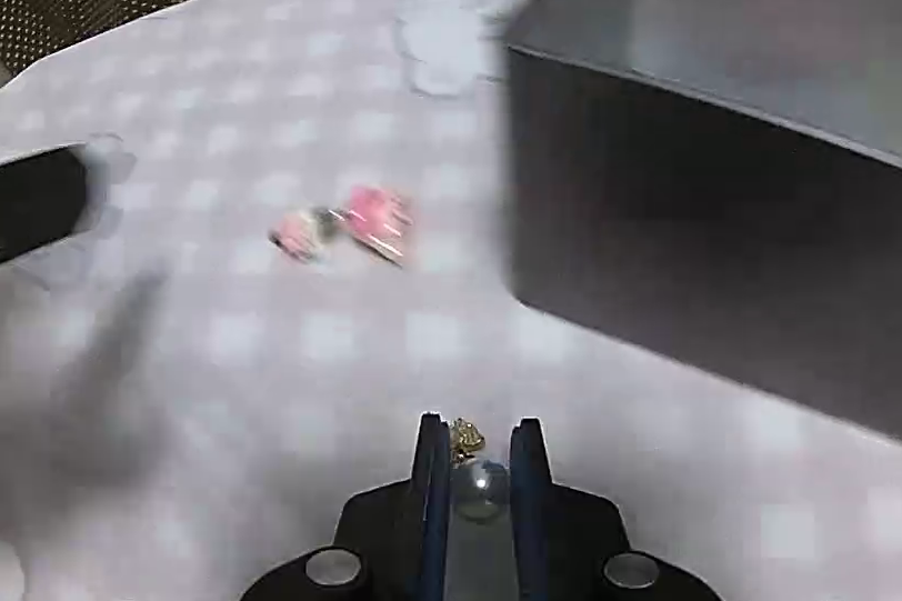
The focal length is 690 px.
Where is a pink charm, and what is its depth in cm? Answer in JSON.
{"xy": [374, 213], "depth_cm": 16.9}
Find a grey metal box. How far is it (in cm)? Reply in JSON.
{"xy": [788, 98], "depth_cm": 18.2}
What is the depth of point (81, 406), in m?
0.147
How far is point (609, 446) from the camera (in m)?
0.134
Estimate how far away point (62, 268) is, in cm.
17.6
